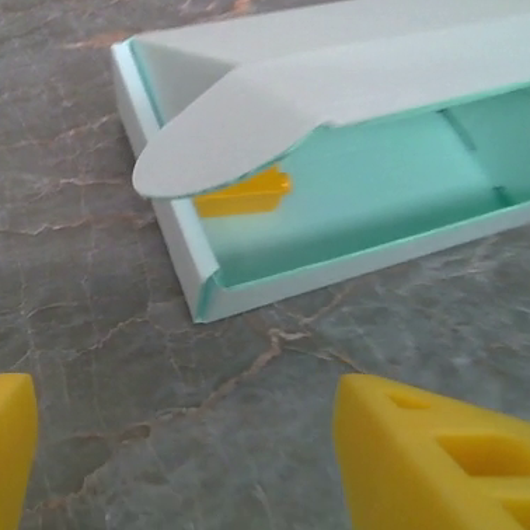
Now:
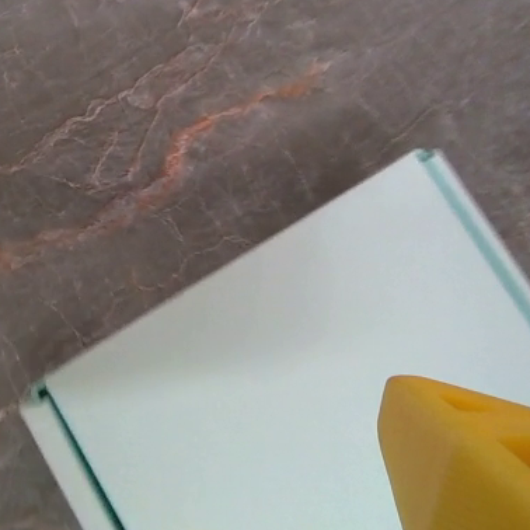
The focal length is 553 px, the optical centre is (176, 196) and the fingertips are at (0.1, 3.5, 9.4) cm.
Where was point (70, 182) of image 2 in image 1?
[167, 8]
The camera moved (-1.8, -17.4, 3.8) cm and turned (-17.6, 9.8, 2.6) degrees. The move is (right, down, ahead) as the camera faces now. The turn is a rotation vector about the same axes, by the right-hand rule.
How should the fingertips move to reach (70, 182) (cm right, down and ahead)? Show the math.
In image 1: (167, 8)
Lens distortion: small
Corrected for the turn = (167, 8) rotated by (17.6, -9.8, -2.6) degrees = (45, -215)
Parallax in y = -215 - 182 = -397 px
Pixels from centre = -215 - 196 = -411 px
Depth = (focal length * move down - pixels from centre * move ahead) / parallax = (553 * (-17.4) - (-411) * 3.8) / (-397) = (-9622.2 - (-1561.8)) / (-397) = -8060.4 / (-397) = 20.3 cm
Right of the camera = (x - centre x) * depth / focal length = (70 - 176) * 20.3 / 553 = -3.9 cm
Down from the camera = (y - centre y) * depth / focal length = (182 - 196) * 20.3 / 553 = -0.5 cm
From the fingertips = (right, down, depth) - fingertips = (-3.9, -0.5, 20.3) - (0.1, 3.5, 9.4) = (-4.0, -4.0, 10.9) cm
Between the fingers? no
